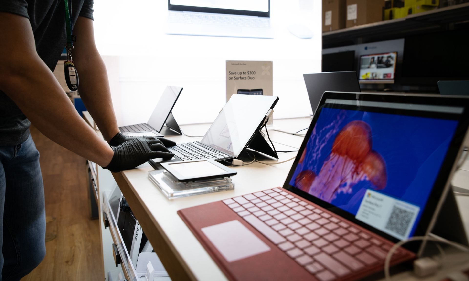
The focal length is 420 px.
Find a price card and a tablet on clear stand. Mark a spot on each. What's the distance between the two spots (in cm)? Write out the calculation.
Price card: pixel (249, 78), depth ≈ 186.6 cm
Tablet on clear stand: pixel (187, 187), depth ≈ 96.6 cm
Difference across the image ≈ 42.1 cm
Depth difference = 186.6 - 96.6 = 90.0 cm
Total distance = sqrt(difference across the image^2 + depth difference^2) = sqrt(42.1^2 + 90.0^2) = 99.4 cm
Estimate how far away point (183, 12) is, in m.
2.011
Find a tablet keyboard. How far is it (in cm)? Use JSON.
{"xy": [196, 152], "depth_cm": 128.0}
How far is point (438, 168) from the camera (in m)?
0.715
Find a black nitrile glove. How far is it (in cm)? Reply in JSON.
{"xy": [136, 153], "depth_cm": 115.2}
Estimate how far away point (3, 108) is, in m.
1.162
